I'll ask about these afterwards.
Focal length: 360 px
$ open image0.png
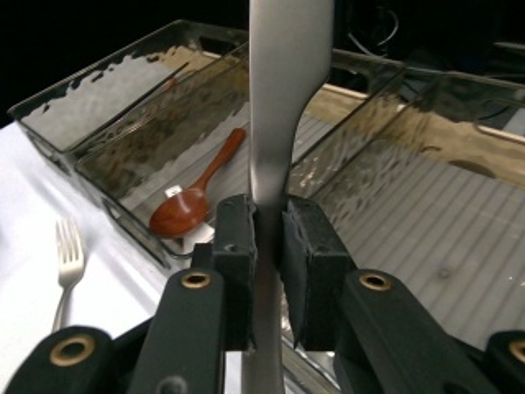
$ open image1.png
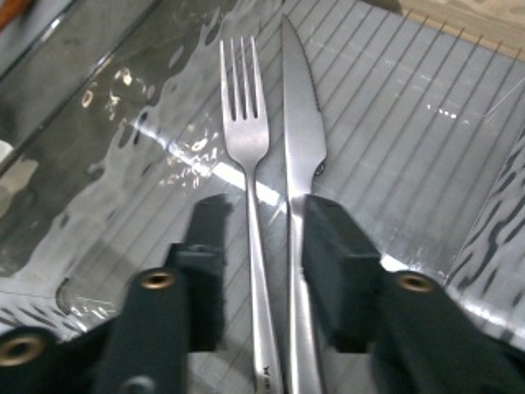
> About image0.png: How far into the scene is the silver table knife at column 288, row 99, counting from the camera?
Seen from the camera, the silver table knife at column 288, row 99 lies at a depth of 9.0 cm.
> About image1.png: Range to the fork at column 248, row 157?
The fork at column 248, row 157 lies at roughly 18.5 cm from the camera.
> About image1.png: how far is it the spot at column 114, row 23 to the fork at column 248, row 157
Straight-line distance, the spot at column 114, row 23 to the fork at column 248, row 157: 8.6 cm.
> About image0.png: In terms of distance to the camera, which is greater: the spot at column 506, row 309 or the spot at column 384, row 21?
Between the spot at column 506, row 309 and the spot at column 384, row 21, the object deeper in the scene is the spot at column 384, row 21.
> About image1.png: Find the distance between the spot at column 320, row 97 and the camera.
In camera coordinates, the spot at column 320, row 97 has a depth of 19.8 cm.
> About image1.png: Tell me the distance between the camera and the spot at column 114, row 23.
The spot at column 114, row 23 is at a depth of 14.8 cm.
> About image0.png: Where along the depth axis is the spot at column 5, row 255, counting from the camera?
The distance from the camera to the spot at column 5, row 255 is 32.5 cm.
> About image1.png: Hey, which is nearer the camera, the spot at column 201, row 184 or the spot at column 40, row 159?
Between the spot at column 201, row 184 and the spot at column 40, row 159, the one that comes first in depth is the spot at column 40, row 159.
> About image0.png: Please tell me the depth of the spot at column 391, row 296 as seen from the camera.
The camera is separated from the spot at column 391, row 296 by 6.6 cm.
